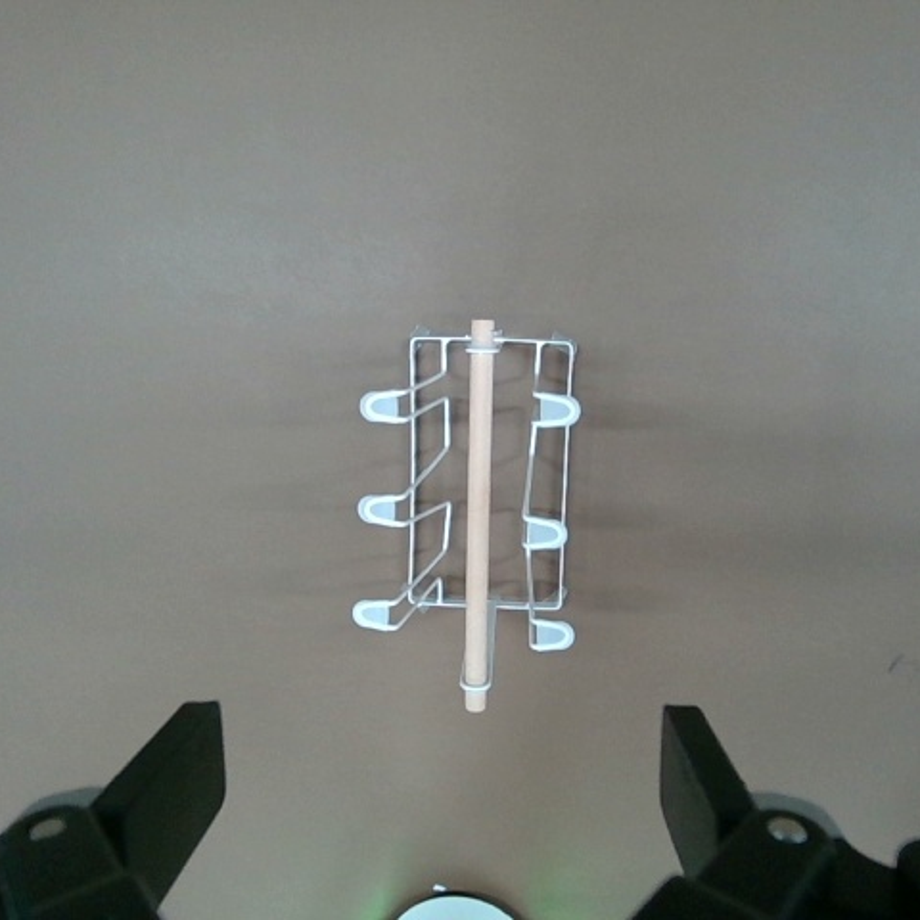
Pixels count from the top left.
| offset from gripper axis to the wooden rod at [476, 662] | 2 mm right, then 88 mm down |
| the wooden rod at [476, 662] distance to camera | 474 mm |
